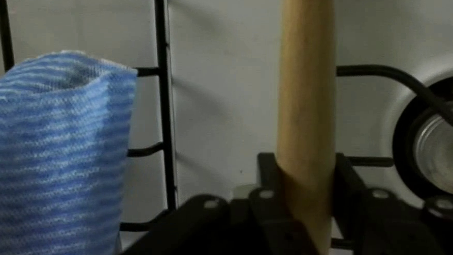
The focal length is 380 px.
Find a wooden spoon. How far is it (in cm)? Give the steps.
Location: (307, 54)
Endpoints: (278, 105), (334, 105)
Size in the image = 334 − 278 = 56 px
Actual size ≈ 2.2 cm
Depth = focal length × actual size / size in the image = 380 × 2.2 / 56 = 14.9 cm
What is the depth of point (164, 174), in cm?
30.9
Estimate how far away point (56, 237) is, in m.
0.17
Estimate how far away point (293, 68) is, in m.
0.15
